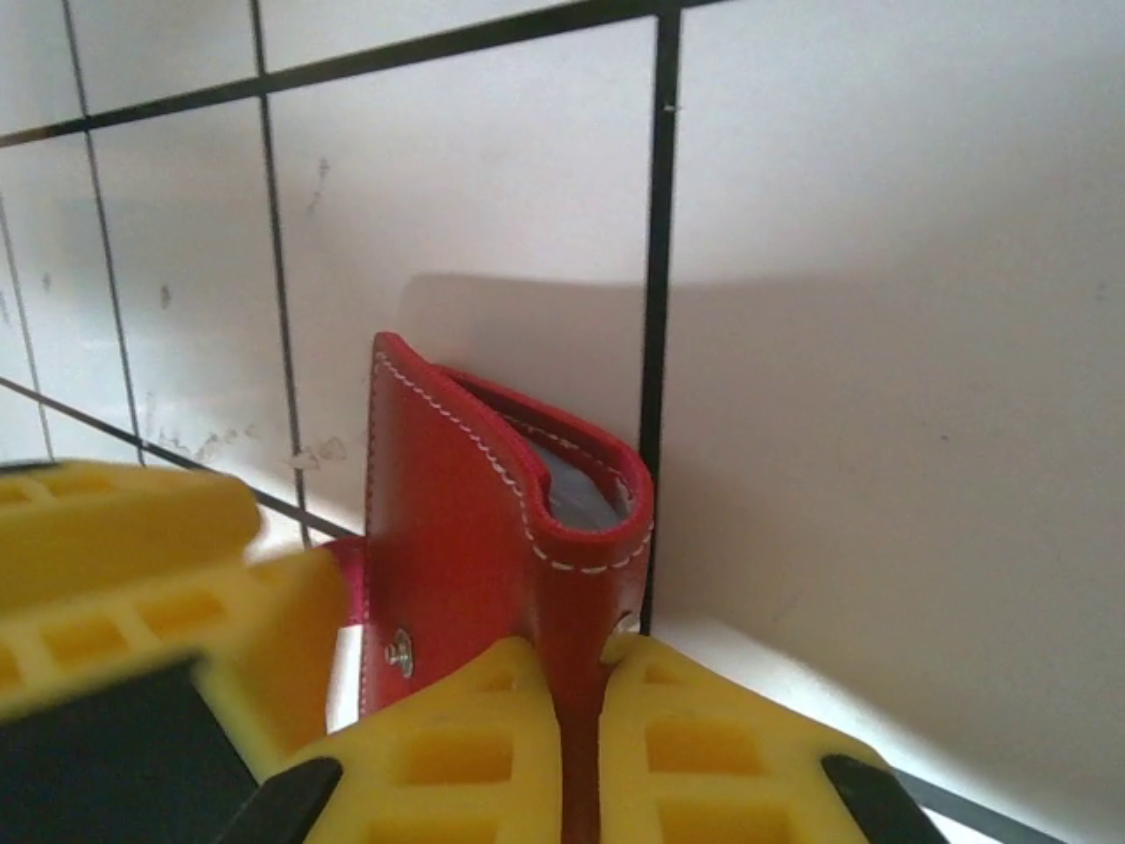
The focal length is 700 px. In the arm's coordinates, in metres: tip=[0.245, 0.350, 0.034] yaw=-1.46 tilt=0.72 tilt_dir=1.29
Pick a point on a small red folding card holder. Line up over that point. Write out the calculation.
Small red folding card holder: at (501, 528)
Going straight down, the gripper lands at: (667, 621)
Error right in the image: about -0.009 m
Error up in the image: about 0.022 m
Image right, in the arm's axes = (cos(yaw), sin(yaw)) = (cos(-1.46), sin(-1.46)) = (0.111, -0.994)
Image up, in the arm's axes = (-sin(yaw), cos(yaw)) = (0.994, 0.111)
Move = error right * image right + error up * image up = -0.009 * (0.111, -0.994) + 0.022 * (0.994, 0.111) = (0.021, 0.011) m
Target = tip + move = (0.245, 0.350) + (0.021, 0.011) = (0.266, 0.361) m
Length of the move = sqrt(0.021^2 + 0.011^2) = 0.024 m
Lined up to begin with (within 0.02 m)? 0.024 >= 0.02, so no
